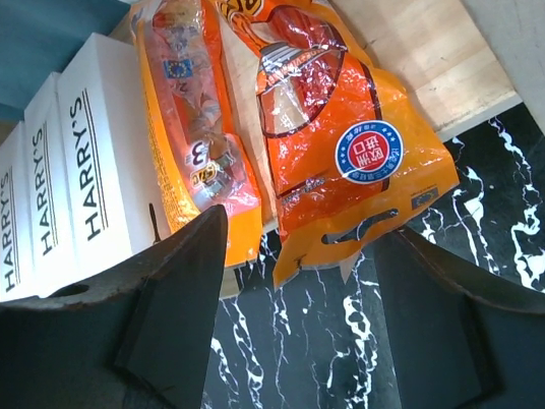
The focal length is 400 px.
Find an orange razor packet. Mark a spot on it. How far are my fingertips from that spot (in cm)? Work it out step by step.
Where the fingertips would meet: pixel (295, 221), depth ≈ 14.9 cm
Orange razor packet: pixel (204, 170), depth ≈ 19.5 cm
Ahead = object depth - fingertip depth = 19.5 - 14.9 = 4.6 cm
Right of the fingertips ≈ -4.5 cm
Down from the fingertips ≈ -1.9 cm
Total distance = √(ahead² + right² + down²) = √(4.6² + (-4.5)² + (-1.9)²) = 6.7 cm
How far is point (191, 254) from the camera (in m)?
0.105
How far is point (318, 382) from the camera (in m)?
0.416
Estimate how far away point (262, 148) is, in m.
0.204
